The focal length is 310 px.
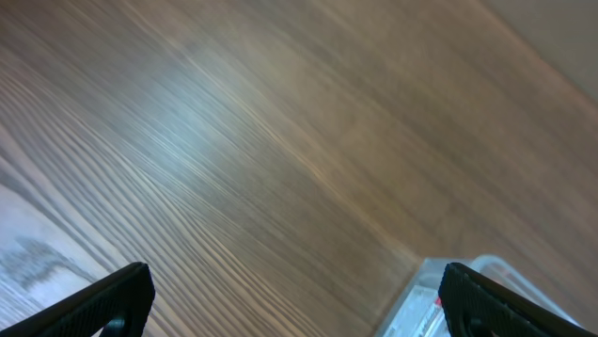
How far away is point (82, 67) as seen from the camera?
336mm

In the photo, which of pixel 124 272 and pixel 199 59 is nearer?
pixel 124 272

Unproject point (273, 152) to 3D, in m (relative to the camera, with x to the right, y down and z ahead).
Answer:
(-0.030, -0.019, 0.357)

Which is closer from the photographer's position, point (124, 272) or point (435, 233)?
point (124, 272)

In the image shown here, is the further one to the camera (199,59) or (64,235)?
(199,59)

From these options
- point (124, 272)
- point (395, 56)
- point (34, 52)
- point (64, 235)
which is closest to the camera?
point (124, 272)

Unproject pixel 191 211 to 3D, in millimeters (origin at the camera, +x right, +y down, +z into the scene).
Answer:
(-116, 46, 329)

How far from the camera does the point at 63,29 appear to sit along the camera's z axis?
1.116 ft

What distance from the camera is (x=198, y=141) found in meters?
0.344

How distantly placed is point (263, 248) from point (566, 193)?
0.423m

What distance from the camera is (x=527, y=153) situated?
0.420 metres

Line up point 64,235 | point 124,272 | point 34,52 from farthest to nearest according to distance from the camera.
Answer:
point 34,52 > point 64,235 > point 124,272

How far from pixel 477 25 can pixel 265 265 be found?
451mm

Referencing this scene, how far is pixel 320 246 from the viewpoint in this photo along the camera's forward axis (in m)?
0.346

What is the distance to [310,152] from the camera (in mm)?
365

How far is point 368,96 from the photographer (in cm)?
39.3

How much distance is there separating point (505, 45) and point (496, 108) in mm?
105

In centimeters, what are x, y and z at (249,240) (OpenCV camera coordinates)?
(-5.4, 7.9, 33.4)

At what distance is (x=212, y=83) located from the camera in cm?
35.9

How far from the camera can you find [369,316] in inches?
13.42

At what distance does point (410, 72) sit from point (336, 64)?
0.342 feet

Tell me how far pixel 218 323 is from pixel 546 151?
0.485m

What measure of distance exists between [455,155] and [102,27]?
1.505 ft
